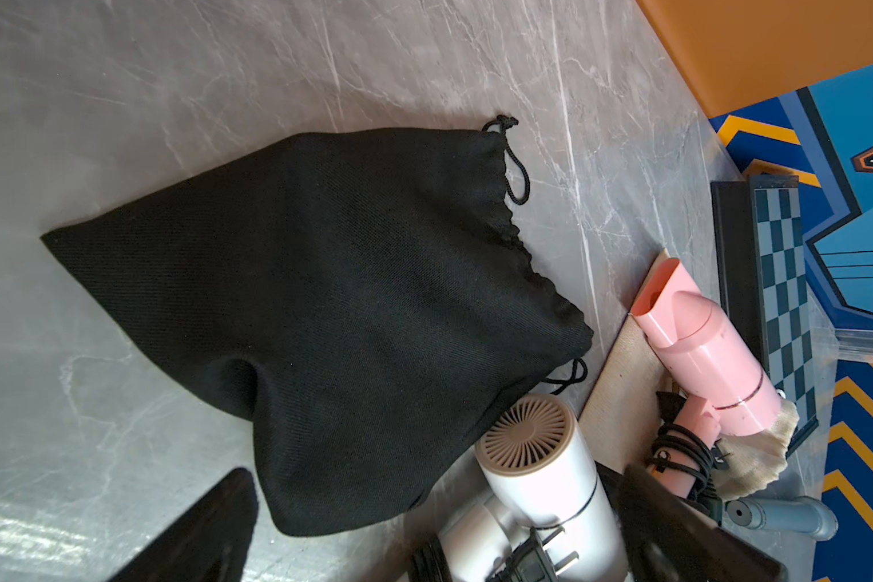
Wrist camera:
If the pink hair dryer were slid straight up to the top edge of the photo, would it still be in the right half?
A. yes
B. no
A
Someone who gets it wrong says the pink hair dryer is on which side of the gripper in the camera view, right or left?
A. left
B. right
A
